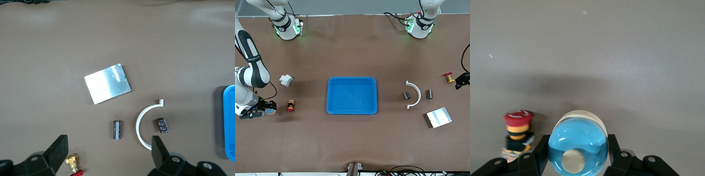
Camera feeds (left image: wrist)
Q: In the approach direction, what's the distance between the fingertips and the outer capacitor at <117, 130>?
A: 312 millimetres
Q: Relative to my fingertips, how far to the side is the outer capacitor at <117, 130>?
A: Right 6 millimetres
